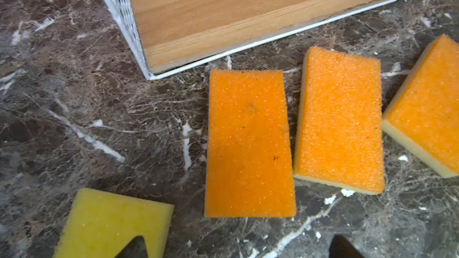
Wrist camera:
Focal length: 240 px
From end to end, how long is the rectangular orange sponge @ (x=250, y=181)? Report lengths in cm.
11.5
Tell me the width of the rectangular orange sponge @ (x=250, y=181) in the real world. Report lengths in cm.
6.7
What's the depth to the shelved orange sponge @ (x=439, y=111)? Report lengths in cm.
21.3
